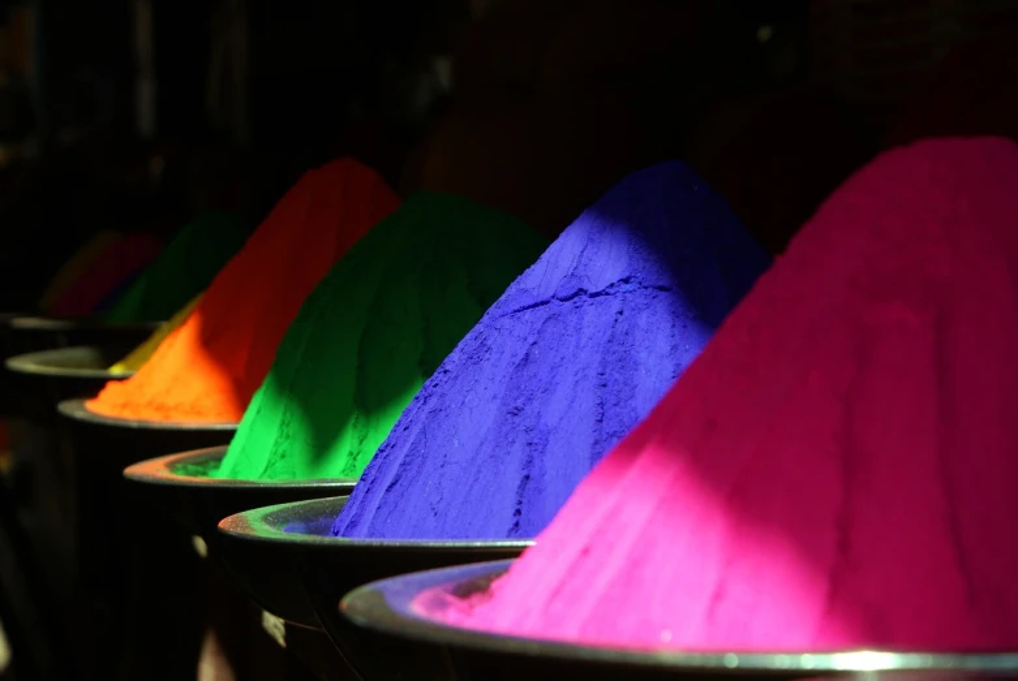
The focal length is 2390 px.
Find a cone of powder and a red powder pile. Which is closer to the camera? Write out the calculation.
Cone of powder: at (559, 366), depth ≈ 95.8 cm
Red powder pile: at (252, 302), depth ≈ 134.2 cm
Comparison: 95.8 < 134.2
Closer to the camera: cone of powder
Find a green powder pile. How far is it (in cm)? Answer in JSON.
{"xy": [376, 336], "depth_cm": 114.6}
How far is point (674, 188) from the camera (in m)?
1.023
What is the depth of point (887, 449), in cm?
80.7
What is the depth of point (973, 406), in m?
0.815
